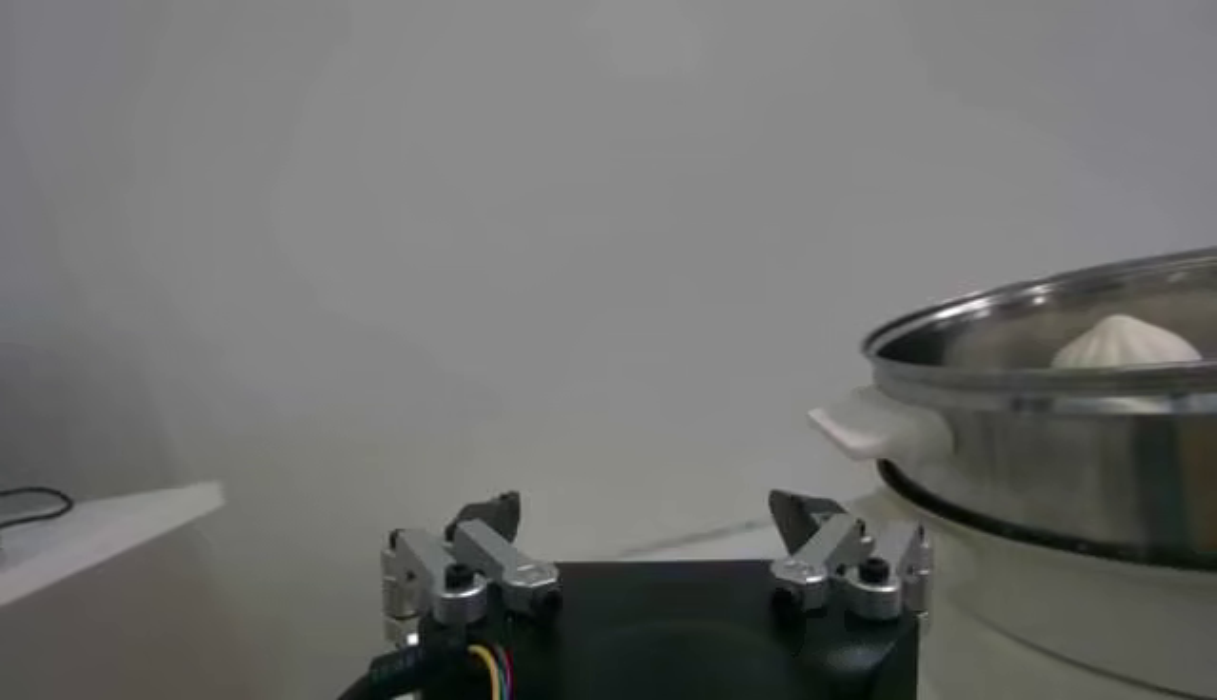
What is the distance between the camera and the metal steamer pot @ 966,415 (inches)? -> about 10.5 inches
